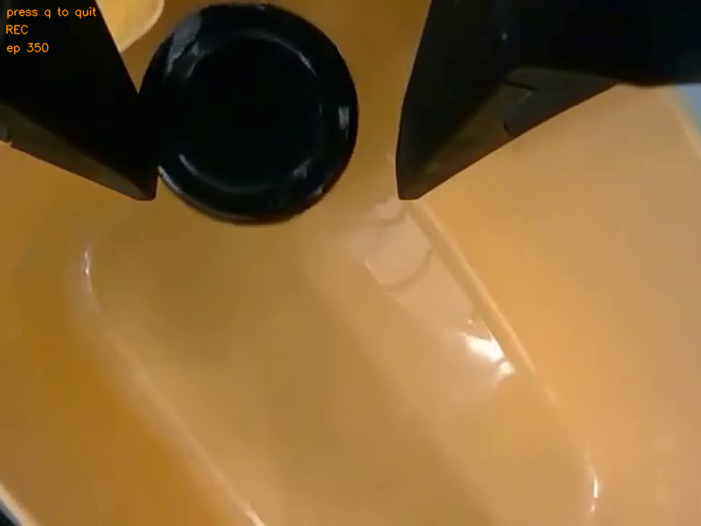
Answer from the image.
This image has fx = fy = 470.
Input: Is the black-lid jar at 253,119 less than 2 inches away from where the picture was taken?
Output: No
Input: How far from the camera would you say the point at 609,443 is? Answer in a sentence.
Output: Measured from the camera, the point at 609,443 is 8.6 inches away.
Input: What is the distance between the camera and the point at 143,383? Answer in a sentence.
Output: From the viewpoint of this photo, the point at 143,383 is 7.7 inches away.
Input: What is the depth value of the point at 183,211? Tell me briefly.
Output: The depth at the point at 183,211 is 7.6 inches.
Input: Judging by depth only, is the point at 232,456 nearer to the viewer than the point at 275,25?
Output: No
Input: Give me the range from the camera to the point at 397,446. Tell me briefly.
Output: The point at 397,446 sits 8.4 inches from the camera.
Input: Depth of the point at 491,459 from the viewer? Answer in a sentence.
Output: The camera sees the point at 491,459 at a depth of 8.6 inches.
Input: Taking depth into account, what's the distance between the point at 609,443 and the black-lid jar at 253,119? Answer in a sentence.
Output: The actual distance between the point at 609,443 and the black-lid jar at 253,119 is close to 8.4 inches.
